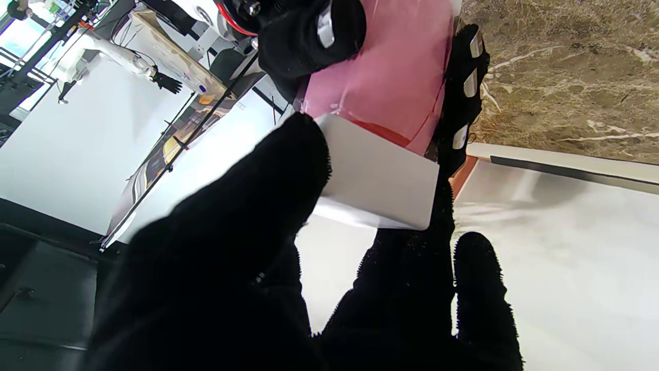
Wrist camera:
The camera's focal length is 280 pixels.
distance from the spot at (628, 31) to the spot at (516, 55)?
A: 23.7 centimeters
B: 11.1 centimeters
C: 107.7 centimeters
D: 50.6 centimeters
Answer: B
camera to the spot at (31, 172) distance pls
A: 518.7 centimeters
B: 265.7 centimeters
Answer: B
Identify whichever of the spot at (267, 37) and the spot at (316, 249) lies farther from the camera.
A: the spot at (267, 37)
B: the spot at (316, 249)
Answer: B
For the log: distance between the spot at (31, 172) and the spot at (102, 171)?
A: 115.3 centimeters
B: 233.6 centimeters
C: 28.1 centimeters
D: 56.9 centimeters
Answer: D
